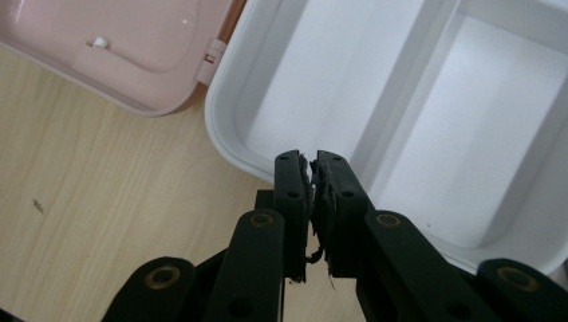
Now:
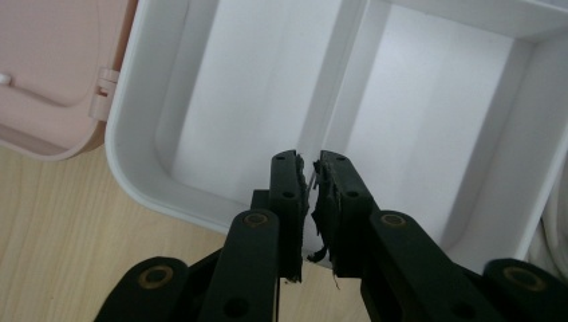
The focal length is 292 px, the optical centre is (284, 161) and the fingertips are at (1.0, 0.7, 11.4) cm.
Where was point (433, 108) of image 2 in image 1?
[492, 112]
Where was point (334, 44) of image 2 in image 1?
[409, 46]
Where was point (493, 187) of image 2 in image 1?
[542, 190]
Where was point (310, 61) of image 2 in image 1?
[385, 58]
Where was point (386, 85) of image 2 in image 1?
[452, 87]
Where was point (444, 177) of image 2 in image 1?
[494, 178]
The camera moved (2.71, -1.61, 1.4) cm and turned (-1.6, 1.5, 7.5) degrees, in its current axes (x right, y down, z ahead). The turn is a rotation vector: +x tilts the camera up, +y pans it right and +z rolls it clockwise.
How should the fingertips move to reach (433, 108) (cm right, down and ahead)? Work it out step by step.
Same point in image 1: (492, 112)
Lens distortion: small
Without the rotation = (492, 112) rotated by (1.6, -1.5, -7.5) degrees = (473, 79)
Parallax in x = 473 - 433 = 40 px
Pixels from centre = 473 - 284 = 189 px
Depth = (focal length * move right - pixels from centre * move ahead) / parallax = (292 * 2.71 - 189 * 1.4) / 40 = (791.32 - 264.6) / 40 = 526.72 / 40 = 13.2 cm
Right of the camera = (x - centre x) * depth / focal length = (433 - 284) * 13.2 / 292 = 6.7 cm
Down from the camera = (y - centre y) * depth / focal length = (108 - 161) * 13.2 / 292 = -2.4 cm
Offset = (right, down, depth) - fingertips = (6.7, -2.4, 13.2) - (1.0, 0.7, 11.4) = (5.7, -3.1, 1.8) cm
Would the fingertips close on that exact spot? no
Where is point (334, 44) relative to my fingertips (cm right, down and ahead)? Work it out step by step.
Same point in image 1: (409, 46)
Lens distortion: small
Without the rotation = (409, 46) rotated by (1.6, -1.5, -7.5) degrees = (385, 23)
Parallax in x = 385 - 334 = 51 px
Pixels from centre = 385 - 284 = 101 px
Depth = (focal length * move right - pixels from centre * move ahead) / parallax = (292 * 2.71 - 101 * 1.4) / 51 = (791.32 - 141.4) / 51 = 649.92 / 51 = 12.7 cm
Right of the camera = (x - centre x) * depth / focal length = (334 - 284) * 12.7 / 292 = 2.2 cm
Down from the camera = (y - centre y) * depth / focal length = (44 - 161) * 12.7 / 292 = -5.1 cm
Offset = (right, down, depth) - fingertips = (2.2, -5.1, 12.7) - (1.0, 0.7, 11.4) = (1.2, -5.8, 1.3) cm
Would the fingertips close on that exact spot? no
